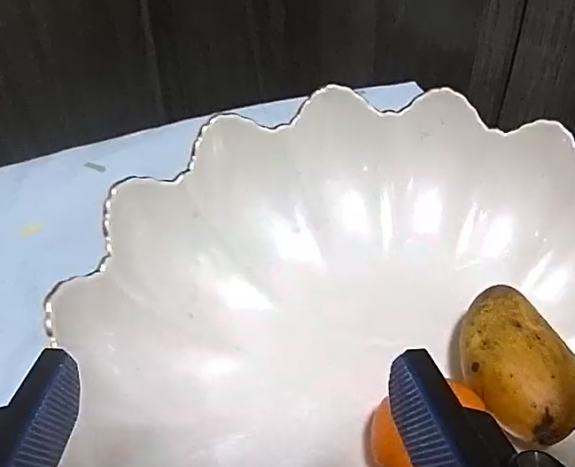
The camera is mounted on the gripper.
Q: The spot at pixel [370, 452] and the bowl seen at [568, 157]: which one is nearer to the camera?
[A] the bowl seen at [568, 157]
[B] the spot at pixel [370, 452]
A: B
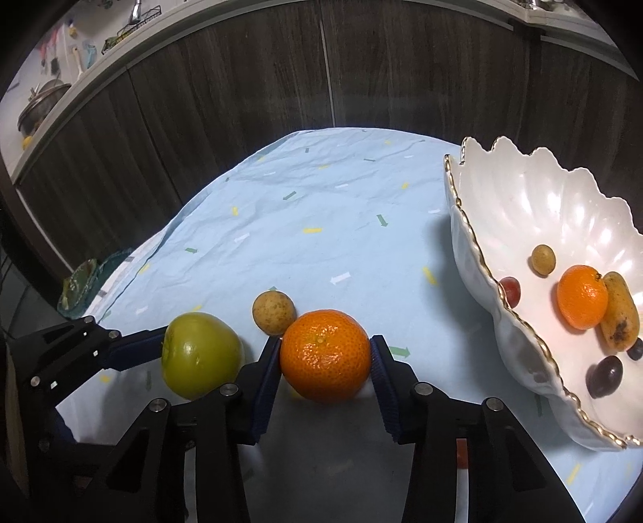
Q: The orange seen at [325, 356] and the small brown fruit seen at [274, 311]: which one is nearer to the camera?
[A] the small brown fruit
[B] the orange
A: B
